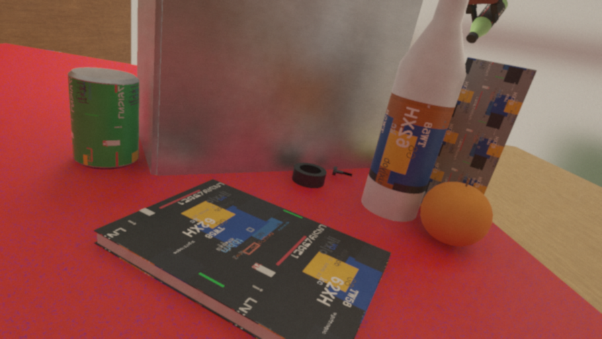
Next: the box located at (481, 123) or the book located at (252, 262), which is closer to the camera?
The book.
Next: the spot at (544, 302) or the bottle located at (483, 23), which is closer to the camera?
The spot at (544, 302).
Next: the spot at (470, 140) or the spot at (479, 25), which is closer to the camera?
The spot at (470, 140).
Next: the spot at (473, 23) or the spot at (322, 311), which is closer to the camera?
The spot at (322, 311).
Next: the spot at (246, 332) or the spot at (435, 115), which is closer to the camera?
The spot at (246, 332).
